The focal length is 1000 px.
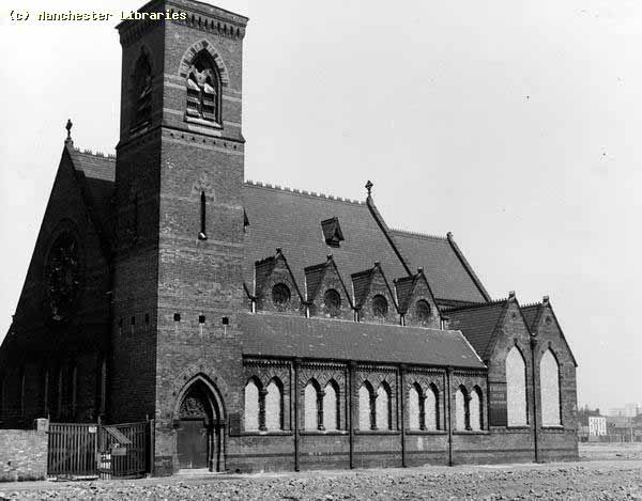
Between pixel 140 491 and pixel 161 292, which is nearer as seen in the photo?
pixel 140 491

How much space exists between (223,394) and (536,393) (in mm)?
20620

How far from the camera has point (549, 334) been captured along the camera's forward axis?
5625cm

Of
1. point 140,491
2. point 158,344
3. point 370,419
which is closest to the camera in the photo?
point 140,491

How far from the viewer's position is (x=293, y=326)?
47.0 m

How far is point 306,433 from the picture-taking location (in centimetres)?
4441

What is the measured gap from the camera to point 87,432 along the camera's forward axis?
126ft

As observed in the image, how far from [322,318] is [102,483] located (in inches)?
652

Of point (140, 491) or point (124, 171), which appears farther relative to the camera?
point (124, 171)

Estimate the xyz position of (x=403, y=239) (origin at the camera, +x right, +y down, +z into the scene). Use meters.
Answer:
(4.99, -0.64, 60.44)

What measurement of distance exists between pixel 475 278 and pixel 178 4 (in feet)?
92.3

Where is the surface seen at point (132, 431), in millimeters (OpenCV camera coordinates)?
(-7402, 7088, 39344)

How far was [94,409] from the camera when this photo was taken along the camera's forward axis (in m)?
42.8

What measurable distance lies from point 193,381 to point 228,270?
5.02 m

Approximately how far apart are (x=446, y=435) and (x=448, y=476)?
1178cm

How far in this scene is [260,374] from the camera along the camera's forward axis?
4341cm

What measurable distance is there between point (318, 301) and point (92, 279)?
11.0 metres

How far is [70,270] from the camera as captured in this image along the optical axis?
154ft

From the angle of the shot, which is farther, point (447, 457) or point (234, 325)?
point (447, 457)

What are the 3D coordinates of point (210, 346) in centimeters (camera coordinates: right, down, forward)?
(-456, 397, 4138)

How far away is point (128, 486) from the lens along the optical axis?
32.8 m

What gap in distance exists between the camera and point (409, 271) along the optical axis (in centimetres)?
5688

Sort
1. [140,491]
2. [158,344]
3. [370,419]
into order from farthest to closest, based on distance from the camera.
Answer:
[370,419] > [158,344] > [140,491]
